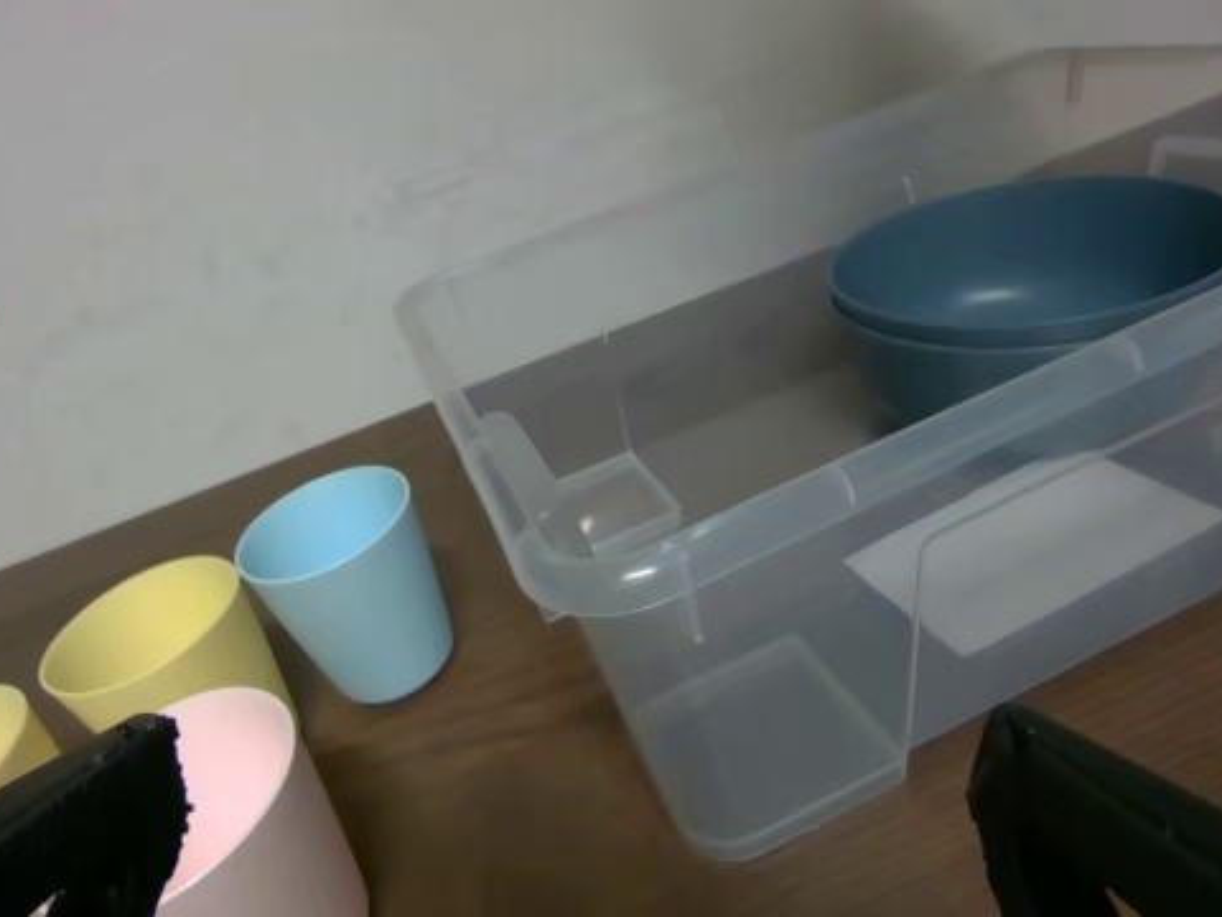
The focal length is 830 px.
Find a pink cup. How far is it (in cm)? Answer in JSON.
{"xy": [263, 864], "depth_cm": 21.7}
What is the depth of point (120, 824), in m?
0.083
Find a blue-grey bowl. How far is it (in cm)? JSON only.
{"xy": [1032, 263], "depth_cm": 43.6}
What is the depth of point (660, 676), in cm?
20.8
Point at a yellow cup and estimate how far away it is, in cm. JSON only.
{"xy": [166, 615], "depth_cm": 34.7}
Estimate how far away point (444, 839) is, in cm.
29.7
